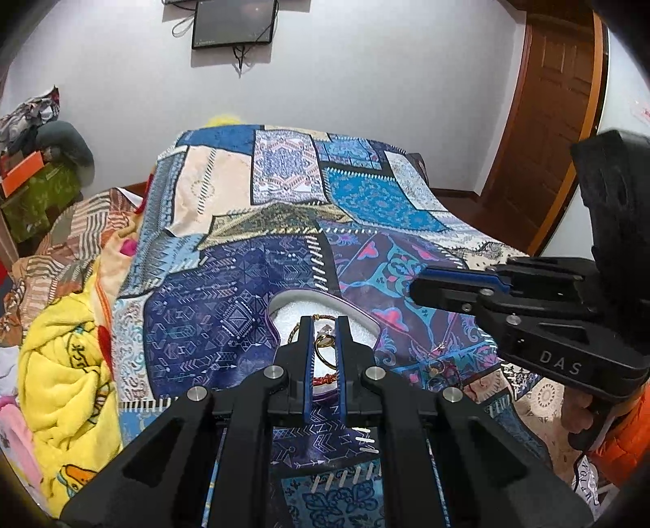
- depth of the surface at (163, 120)
Round it.
- around 97 cm
- Tell me: the surface at (516, 282) or the surface at (248, 345), which is nearer the camera?
- the surface at (516, 282)
- Say the depth of the surface at (286, 440). Round it.
- around 15 cm
- Give the depth of the surface at (491, 152) relative to the camera. Round it.
- around 168 cm
